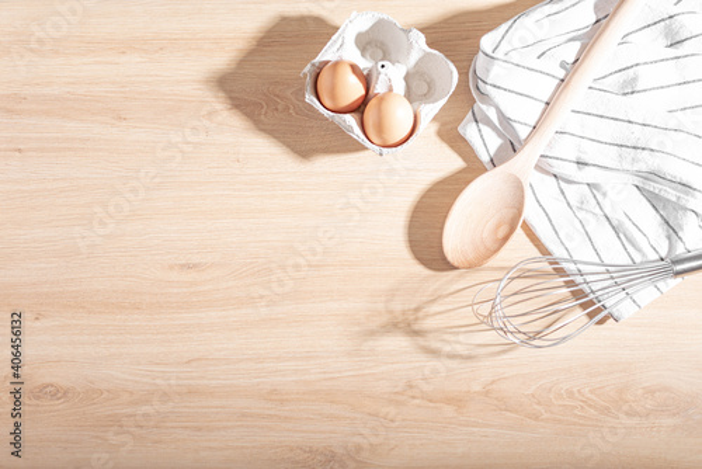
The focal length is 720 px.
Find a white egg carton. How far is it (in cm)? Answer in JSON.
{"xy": [385, 70], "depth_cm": 59.4}
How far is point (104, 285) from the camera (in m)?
0.644
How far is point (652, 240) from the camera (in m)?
0.634
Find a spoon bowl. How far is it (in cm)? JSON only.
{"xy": [483, 218], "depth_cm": 63.5}
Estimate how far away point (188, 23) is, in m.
0.659
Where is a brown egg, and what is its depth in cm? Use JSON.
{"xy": [388, 120], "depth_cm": 58.8}
